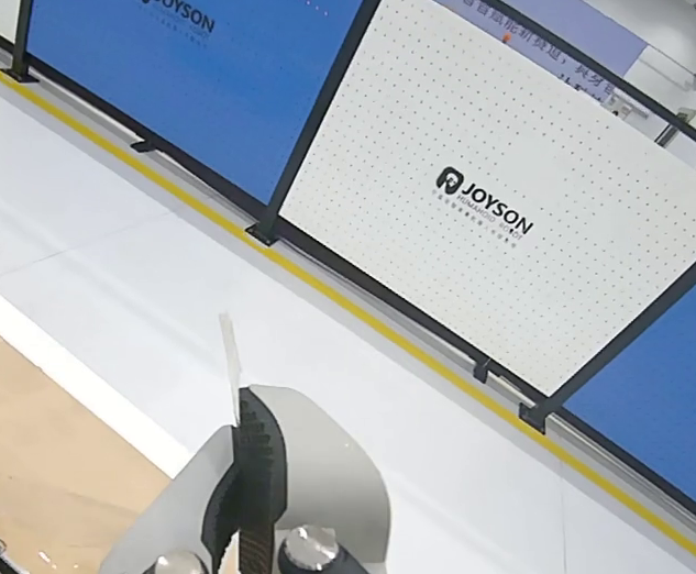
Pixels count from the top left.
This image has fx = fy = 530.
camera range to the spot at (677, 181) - 6.7 feet
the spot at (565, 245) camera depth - 7.2 feet
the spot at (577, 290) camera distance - 7.3 feet
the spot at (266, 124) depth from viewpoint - 7.3 feet
